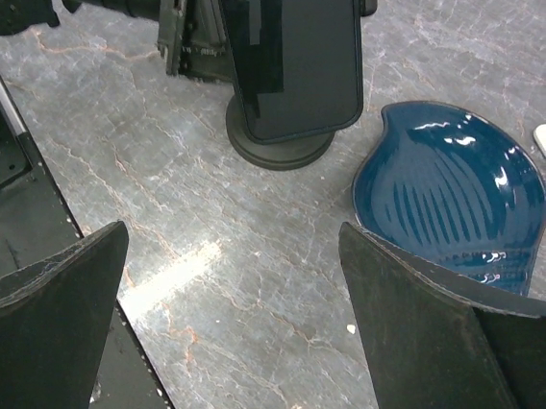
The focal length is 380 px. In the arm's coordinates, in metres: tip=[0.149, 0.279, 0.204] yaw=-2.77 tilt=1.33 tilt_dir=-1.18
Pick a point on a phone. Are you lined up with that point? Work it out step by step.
Phone: pixel (297, 38)
Going straight down, the gripper lands at: (251, 303)
Error right in the picture ≈ 0.035 m
Error up in the picture ≈ 0.112 m
Picture right, in the arm's axes = (cos(yaw), sin(yaw)) = (cos(-2.77), sin(-2.77)) = (-0.932, -0.363)
Picture up, in the arm's axes = (-sin(yaw), cos(yaw)) = (0.363, -0.932)
Move = error right · picture right + error up · picture up = 0.035 · (-0.932, -0.363) + 0.112 · (0.363, -0.932) = (0.008, -0.117) m
Goal = tip + move = (0.149, 0.279) + (0.008, -0.117) = (0.157, 0.162) m
Length of the move = √(0.008² + (-0.117)²) = 0.117 m
Lined up (within 0.02 m)? 0.117 ≥ 0.02, so no
